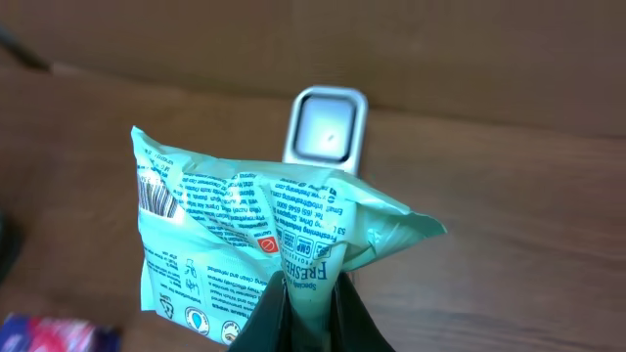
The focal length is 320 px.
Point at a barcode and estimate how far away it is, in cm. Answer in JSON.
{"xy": [157, 201], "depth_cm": 10.5}
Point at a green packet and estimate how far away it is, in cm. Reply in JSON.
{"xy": [245, 219], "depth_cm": 9.2}
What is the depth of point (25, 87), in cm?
64.8
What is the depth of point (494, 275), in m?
0.35
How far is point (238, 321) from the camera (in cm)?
10.0
